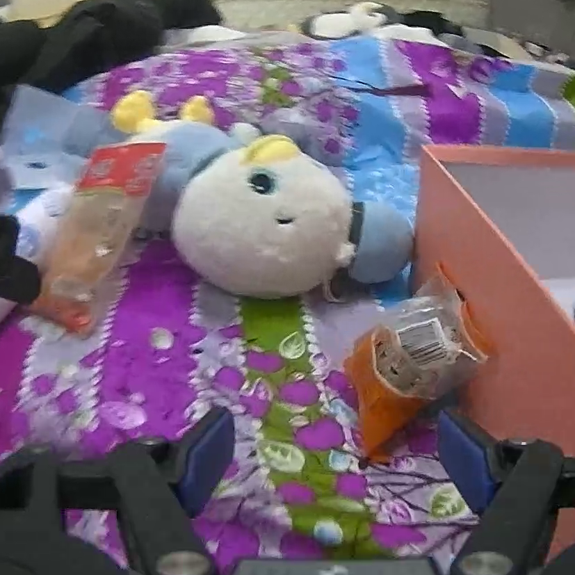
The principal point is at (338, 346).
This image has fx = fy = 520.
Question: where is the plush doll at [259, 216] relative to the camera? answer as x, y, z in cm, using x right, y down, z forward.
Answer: (-5.1, -5.3, 34.6)

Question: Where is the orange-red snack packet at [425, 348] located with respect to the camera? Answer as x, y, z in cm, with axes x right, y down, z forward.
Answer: (4.7, 2.8, 26.2)

